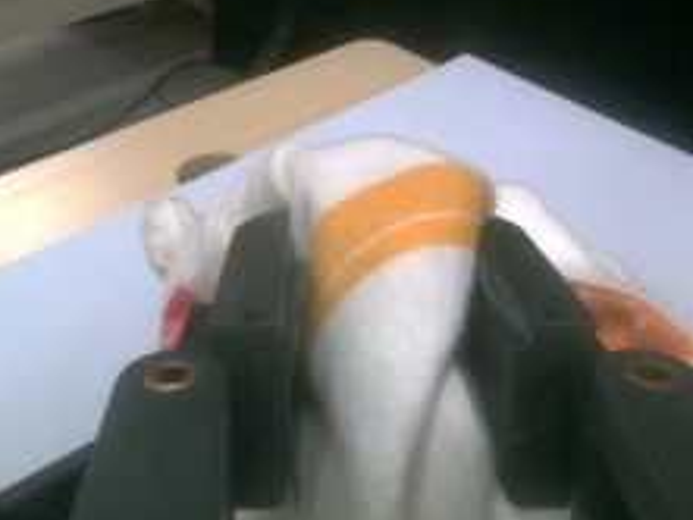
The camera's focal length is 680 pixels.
Is pixel (581, 208) at a shallower depth than pixel (484, 280)? Reply YES or NO.
NO

Distance, pixel (374, 380) to pixel (484, 280), in cm? Number only.
1.9

Compute the norm of the vector from pixel (691, 214) to pixel (312, 502). Measure in cm. Number only.
41.3

What is the depth value of pixel (374, 380), in cm? Number only.
8.2

